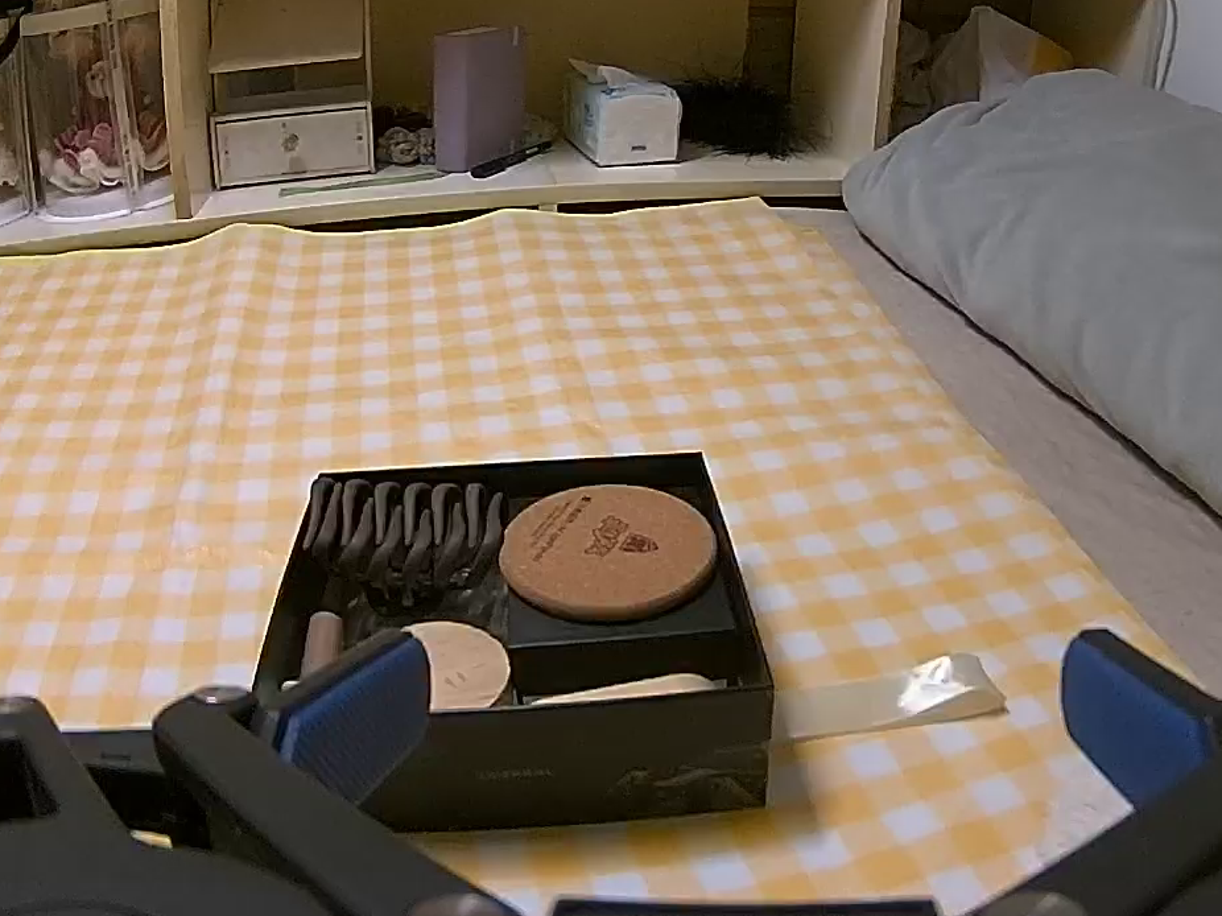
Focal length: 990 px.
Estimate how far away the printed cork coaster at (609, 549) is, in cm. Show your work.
Physical size ~ 9.6 cm
Edges: (500, 553), (718, 553)
Size in the image = 718 - 500 = 218 px
Distance = focal length * physical size / size in the image = 990 * 9.6 / 218 = 43.6 cm
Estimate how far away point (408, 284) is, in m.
0.756
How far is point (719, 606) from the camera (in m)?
0.405
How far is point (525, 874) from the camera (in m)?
0.328
